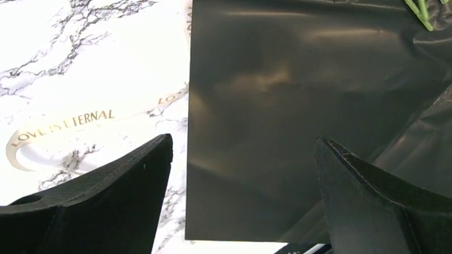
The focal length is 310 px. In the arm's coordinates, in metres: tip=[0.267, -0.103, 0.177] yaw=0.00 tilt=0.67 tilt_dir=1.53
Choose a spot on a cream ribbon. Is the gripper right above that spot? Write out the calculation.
Cream ribbon: pixel (72, 123)
Going straight down, the gripper lands at: (244, 87)
Gap right in the image ~ -0.175 m
Gap up in the image ~ -0.035 m
Image right, in the arm's axes = (cos(yaw), sin(yaw)) = (cos(0.00), sin(0.00)) = (1.000, 0.000)
Image up, in the arm's axes = (-sin(yaw), cos(yaw)) = (0.000, 1.000)
Move = gap right * image right + gap up * image up = -0.175 * (1.000, 0.000) + (-0.035) * (0.000, 1.000) = (-0.175, -0.035) m
Goal = tip + move = (0.267, -0.103) + (-0.175, -0.035) = (0.092, -0.138) m
Length of the move = sqrt((-0.175)**2 + (-0.035)**2) = 0.178 m
Lined up (within 0.02 m)? 0.178 >= 0.02, so no
